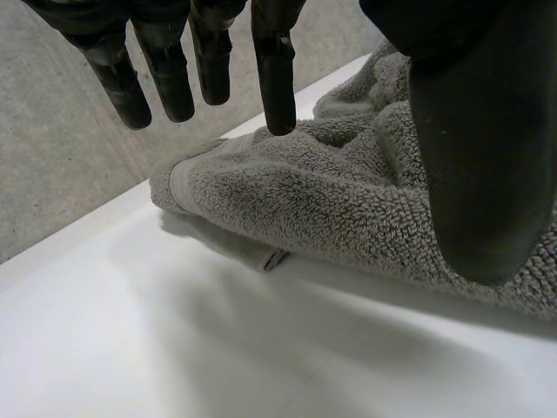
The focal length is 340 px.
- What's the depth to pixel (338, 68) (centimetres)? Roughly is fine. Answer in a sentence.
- The distance from the camera to pixel (338, 68) is 84 centimetres.
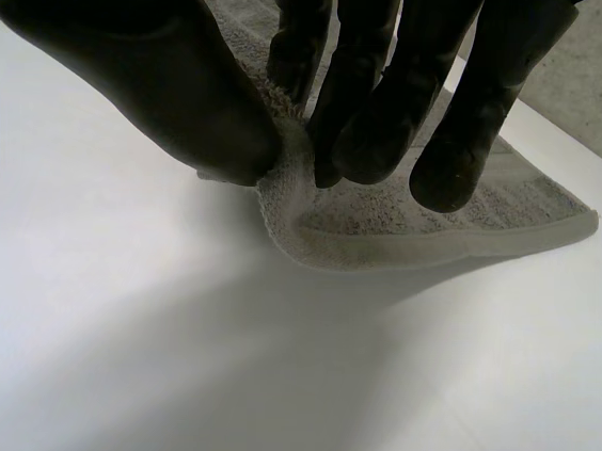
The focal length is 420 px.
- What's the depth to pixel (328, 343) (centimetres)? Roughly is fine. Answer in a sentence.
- The distance from the camera to pixel (328, 343) is 17 centimetres.
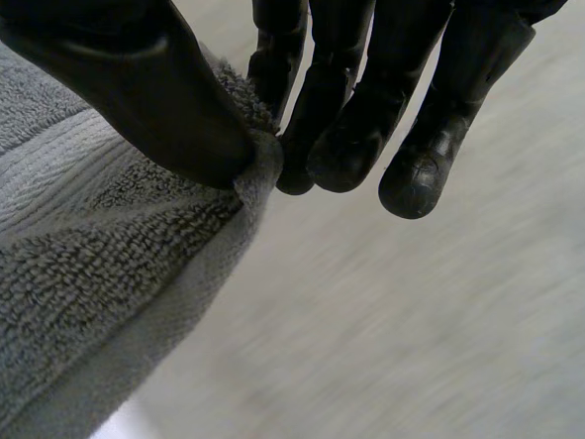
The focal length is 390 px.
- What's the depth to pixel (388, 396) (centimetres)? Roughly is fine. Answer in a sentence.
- The distance from the camera to pixel (388, 396) is 49 centimetres.
